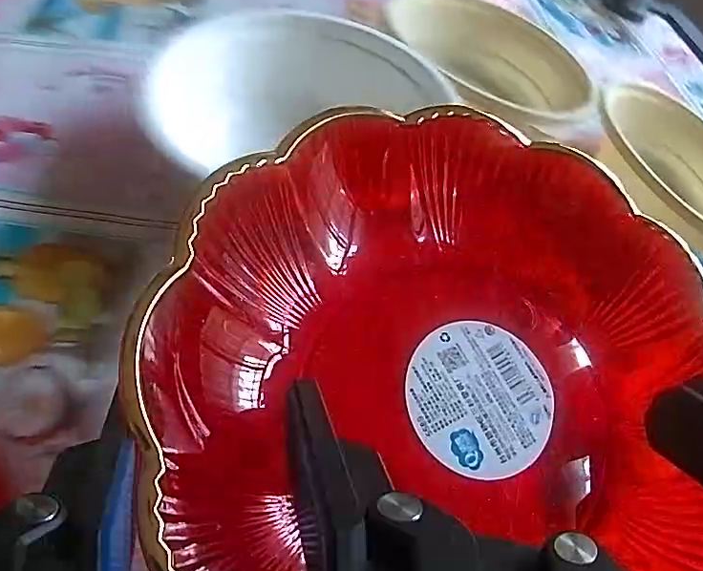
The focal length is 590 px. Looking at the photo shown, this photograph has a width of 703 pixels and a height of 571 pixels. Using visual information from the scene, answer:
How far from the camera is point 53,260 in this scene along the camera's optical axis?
23.0 centimetres

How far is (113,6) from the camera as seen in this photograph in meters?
0.363

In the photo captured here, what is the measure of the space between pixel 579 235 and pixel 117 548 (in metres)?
0.148

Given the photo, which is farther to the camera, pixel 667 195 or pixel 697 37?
pixel 697 37

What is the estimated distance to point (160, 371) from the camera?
0.364 ft

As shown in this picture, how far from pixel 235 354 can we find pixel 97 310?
121 millimetres

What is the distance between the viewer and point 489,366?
0.504 feet

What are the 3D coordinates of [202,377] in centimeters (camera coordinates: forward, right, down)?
(12.1, -3.1, 2.0)

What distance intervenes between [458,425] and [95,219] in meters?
0.190

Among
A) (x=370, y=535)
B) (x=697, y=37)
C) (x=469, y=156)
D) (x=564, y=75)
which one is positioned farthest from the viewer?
(x=697, y=37)

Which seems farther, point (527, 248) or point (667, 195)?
point (667, 195)

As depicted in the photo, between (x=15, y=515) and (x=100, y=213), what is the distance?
0.204 metres

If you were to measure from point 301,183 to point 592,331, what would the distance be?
0.097 metres

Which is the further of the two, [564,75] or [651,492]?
[564,75]

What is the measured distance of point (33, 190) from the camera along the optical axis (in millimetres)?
249

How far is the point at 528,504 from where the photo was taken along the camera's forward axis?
139 mm

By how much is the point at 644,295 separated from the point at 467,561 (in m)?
0.119

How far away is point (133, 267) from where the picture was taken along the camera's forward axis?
23.9 centimetres

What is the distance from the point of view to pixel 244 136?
0.296 metres

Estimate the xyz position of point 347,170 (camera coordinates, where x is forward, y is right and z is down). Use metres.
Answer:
(0.155, -0.001, -0.030)

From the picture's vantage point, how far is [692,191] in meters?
0.381

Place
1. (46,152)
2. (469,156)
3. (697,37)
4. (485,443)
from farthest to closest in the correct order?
(697,37)
(46,152)
(469,156)
(485,443)

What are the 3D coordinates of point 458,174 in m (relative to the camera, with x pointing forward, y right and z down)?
(0.167, 0.032, -0.031)
